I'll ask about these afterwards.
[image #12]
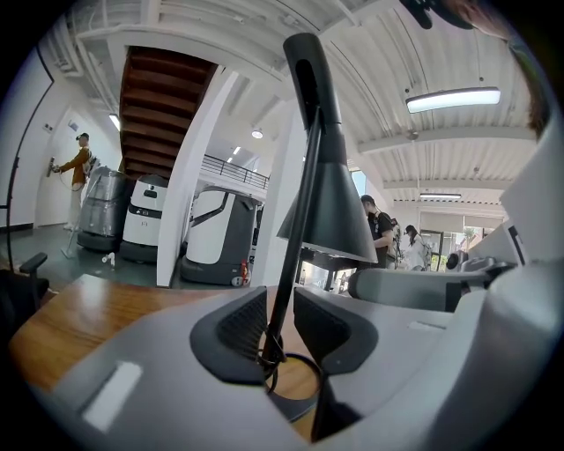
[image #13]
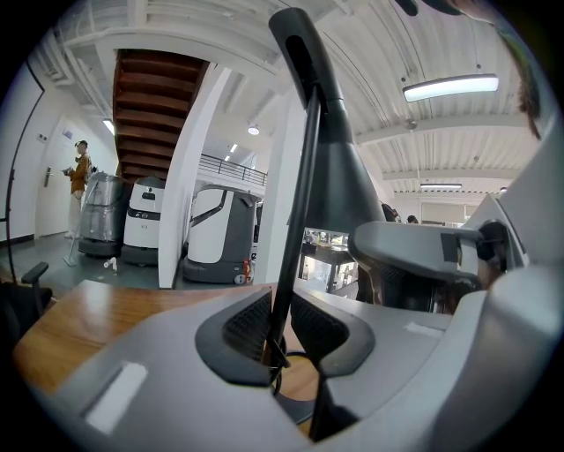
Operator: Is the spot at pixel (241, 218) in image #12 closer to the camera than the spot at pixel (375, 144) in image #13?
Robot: Yes
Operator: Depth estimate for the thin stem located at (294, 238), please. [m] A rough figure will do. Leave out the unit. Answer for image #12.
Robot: 0.1
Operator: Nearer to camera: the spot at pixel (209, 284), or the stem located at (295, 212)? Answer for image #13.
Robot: stem located at (295, 212)
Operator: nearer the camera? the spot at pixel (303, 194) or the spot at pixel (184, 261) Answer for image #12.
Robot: spot at pixel (303, 194)
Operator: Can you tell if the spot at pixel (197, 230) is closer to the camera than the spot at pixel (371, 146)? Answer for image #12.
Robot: Yes
